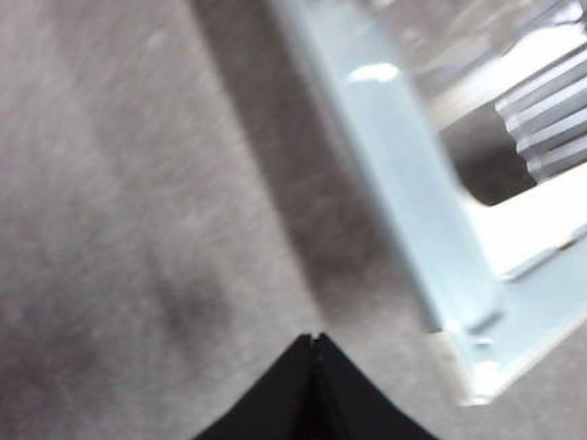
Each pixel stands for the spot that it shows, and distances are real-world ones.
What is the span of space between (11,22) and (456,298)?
0.447 feet

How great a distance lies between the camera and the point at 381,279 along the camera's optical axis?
0.707 ft

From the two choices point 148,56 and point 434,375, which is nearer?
point 148,56

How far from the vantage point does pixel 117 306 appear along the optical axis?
0.160m

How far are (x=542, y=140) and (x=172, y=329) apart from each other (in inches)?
8.66

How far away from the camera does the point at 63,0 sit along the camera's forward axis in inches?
7.02

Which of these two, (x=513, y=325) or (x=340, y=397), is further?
(x=513, y=325)

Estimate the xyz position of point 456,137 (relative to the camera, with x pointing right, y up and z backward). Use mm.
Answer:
(71, 36, -267)

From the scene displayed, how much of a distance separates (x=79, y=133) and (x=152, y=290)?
47mm

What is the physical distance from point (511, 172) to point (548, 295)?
0.126 m

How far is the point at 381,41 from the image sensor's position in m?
0.163

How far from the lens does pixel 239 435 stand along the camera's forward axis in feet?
0.289

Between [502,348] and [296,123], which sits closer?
[502,348]

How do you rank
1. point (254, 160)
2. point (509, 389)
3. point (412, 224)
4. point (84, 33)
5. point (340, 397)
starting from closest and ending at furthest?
1. point (340, 397)
2. point (412, 224)
3. point (84, 33)
4. point (254, 160)
5. point (509, 389)

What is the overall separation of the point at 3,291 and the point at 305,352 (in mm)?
76

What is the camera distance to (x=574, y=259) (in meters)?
0.183

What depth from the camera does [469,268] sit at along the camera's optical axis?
153 millimetres

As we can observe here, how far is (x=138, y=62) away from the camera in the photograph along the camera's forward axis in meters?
0.186

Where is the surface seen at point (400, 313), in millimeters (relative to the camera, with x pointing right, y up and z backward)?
(38, -33, -216)

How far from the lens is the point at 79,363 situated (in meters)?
0.150

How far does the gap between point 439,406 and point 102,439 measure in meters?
0.118

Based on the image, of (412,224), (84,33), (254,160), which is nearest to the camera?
(412,224)

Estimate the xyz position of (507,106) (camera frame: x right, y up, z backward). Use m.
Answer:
(0.104, 0.055, -0.298)
